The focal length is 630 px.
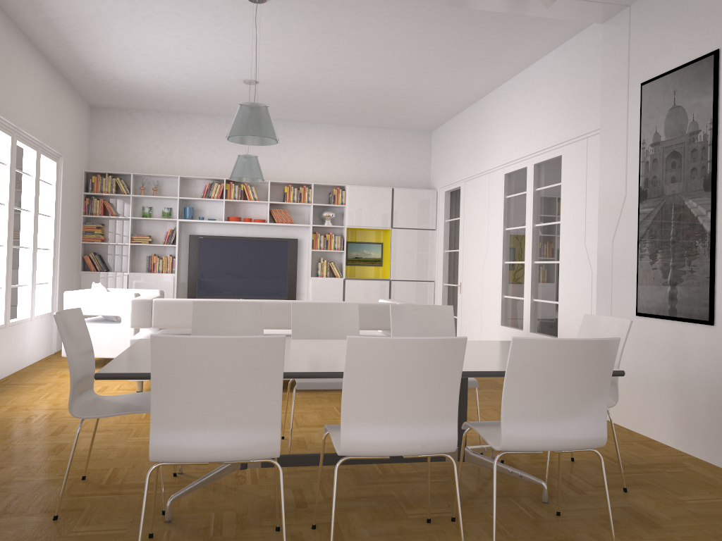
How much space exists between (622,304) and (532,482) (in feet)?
6.58

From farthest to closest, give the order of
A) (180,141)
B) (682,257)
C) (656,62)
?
(180,141) → (656,62) → (682,257)

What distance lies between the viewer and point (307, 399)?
557 cm

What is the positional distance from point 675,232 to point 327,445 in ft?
9.19

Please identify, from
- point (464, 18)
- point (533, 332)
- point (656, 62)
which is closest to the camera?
point (656, 62)

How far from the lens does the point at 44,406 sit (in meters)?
5.02

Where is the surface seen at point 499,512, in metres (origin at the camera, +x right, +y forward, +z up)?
(0.68, 3.07, -1.25)

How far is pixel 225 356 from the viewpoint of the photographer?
223 centimetres

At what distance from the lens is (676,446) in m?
4.29

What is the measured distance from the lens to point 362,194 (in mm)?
9849

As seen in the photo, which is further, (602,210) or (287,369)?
(602,210)

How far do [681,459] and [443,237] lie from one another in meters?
5.97

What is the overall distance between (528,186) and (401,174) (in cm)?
367

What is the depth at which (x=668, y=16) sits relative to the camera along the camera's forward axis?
4516 mm

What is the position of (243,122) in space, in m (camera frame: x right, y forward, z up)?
(-0.98, 5.22, 1.13)

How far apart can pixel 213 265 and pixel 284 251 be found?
1110 millimetres

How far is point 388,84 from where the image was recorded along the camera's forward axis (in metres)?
7.84

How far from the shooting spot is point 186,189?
9.61 meters

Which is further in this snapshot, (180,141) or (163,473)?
(180,141)

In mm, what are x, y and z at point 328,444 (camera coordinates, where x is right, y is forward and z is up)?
(-218, 4152, -1246)

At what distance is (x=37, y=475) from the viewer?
11.2 ft

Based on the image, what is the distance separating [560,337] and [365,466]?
3.17 m

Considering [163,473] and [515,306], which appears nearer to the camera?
[163,473]
